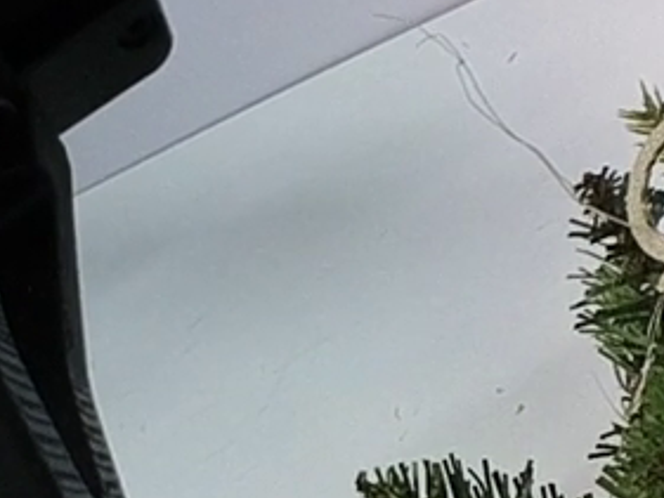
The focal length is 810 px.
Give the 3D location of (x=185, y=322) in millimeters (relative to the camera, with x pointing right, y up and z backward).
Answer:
(-100, -51, -550)

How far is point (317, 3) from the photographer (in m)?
0.645

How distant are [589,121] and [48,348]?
1.805 feet

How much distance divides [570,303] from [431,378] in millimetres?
100

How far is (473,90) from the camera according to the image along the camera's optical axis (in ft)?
2.078

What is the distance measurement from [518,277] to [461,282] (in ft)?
0.121

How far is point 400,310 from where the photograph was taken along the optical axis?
0.517 m

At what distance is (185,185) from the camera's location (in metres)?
0.639

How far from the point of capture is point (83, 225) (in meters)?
0.638

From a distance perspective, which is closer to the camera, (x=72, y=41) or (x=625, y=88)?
(x=72, y=41)

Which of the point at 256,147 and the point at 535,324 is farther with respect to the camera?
the point at 256,147

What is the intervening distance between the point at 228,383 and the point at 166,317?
0.252ft

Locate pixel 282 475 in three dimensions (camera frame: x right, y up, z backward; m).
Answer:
(-0.028, -0.133, -0.462)

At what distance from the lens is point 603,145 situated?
56.5cm

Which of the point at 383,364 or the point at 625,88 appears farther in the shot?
the point at 625,88

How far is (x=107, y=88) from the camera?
12.3 centimetres

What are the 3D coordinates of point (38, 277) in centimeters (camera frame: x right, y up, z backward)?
(-3.8, -0.4, -10.1)

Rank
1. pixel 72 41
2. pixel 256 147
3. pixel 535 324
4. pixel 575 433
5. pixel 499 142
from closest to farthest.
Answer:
pixel 72 41 < pixel 575 433 < pixel 535 324 < pixel 499 142 < pixel 256 147

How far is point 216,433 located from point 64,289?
15.95 inches

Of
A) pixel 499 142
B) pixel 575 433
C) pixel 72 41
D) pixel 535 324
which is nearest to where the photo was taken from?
pixel 72 41

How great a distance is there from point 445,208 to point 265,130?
0.578 feet

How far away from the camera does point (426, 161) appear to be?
59.5 centimetres

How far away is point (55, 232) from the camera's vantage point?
105 millimetres
